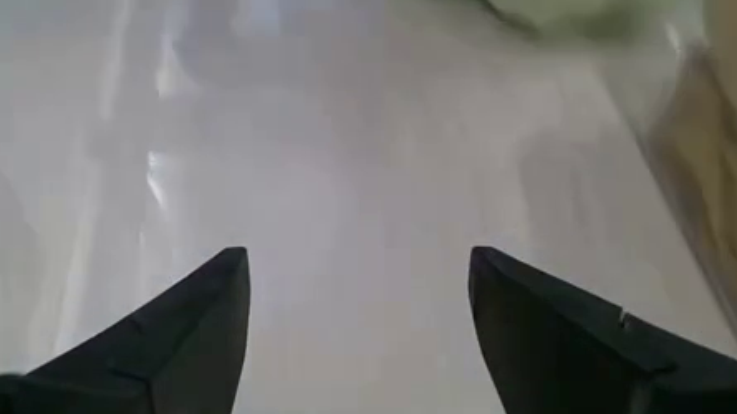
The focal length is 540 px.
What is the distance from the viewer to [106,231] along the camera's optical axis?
0.613ft

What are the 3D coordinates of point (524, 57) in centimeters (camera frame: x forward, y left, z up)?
(30.9, -8.6, 8.5)

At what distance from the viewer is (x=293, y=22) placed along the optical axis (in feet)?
0.877

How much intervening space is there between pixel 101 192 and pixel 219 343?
0.452ft

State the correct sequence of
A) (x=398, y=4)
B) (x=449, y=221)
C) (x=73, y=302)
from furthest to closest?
(x=398, y=4), (x=449, y=221), (x=73, y=302)

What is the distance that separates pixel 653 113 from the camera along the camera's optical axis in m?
0.315

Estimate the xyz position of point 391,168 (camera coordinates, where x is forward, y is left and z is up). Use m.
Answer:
(0.241, -0.009, 0.018)

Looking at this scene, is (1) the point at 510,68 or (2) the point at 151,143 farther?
(1) the point at 510,68

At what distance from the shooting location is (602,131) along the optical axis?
0.297 meters

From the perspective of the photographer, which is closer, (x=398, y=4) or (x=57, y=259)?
(x=57, y=259)

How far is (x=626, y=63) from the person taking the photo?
334mm

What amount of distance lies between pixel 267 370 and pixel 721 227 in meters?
0.203

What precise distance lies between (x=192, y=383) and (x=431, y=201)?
0.178m

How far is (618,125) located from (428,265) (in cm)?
15.3

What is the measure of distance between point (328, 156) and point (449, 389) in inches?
4.11

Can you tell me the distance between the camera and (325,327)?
0.647ft

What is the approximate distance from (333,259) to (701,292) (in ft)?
0.558

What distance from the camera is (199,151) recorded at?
21.5 cm

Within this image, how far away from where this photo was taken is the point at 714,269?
0.253 meters

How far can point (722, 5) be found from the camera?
244 millimetres

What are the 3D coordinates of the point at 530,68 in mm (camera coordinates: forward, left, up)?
(305, -89, 77)

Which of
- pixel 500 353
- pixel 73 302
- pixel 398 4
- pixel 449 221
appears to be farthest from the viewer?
pixel 398 4

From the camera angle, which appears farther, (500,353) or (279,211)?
(279,211)
